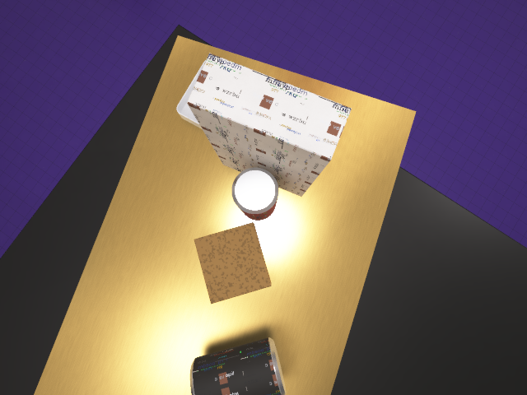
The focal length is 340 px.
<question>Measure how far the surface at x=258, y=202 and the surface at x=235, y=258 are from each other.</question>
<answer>Roughly 12 cm</answer>
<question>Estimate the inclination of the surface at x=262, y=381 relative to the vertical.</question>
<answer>Roughly 88°</answer>
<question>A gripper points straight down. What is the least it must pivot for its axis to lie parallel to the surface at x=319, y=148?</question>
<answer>Roughly 90°</answer>
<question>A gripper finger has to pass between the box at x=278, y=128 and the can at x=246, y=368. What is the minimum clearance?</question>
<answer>Roughly 20 cm</answer>
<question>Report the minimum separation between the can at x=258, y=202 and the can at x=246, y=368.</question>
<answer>Roughly 16 cm</answer>
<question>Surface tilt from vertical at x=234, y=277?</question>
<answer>Roughly 90°</answer>
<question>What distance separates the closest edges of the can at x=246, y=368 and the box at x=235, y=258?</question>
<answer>Roughly 6 cm</answer>
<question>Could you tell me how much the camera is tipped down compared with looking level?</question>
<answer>Roughly 83°</answer>
